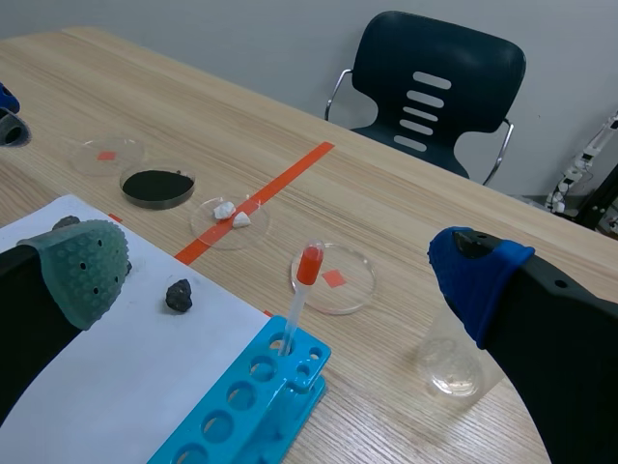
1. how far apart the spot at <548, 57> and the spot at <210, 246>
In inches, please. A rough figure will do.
57 inches.
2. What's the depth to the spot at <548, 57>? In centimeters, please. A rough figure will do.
132 centimeters.
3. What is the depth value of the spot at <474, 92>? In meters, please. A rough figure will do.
1.00 meters.
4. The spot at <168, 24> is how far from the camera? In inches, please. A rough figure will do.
48 inches.
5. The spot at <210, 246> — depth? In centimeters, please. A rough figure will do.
41 centimeters.
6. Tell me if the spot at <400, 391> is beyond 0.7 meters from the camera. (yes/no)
No.
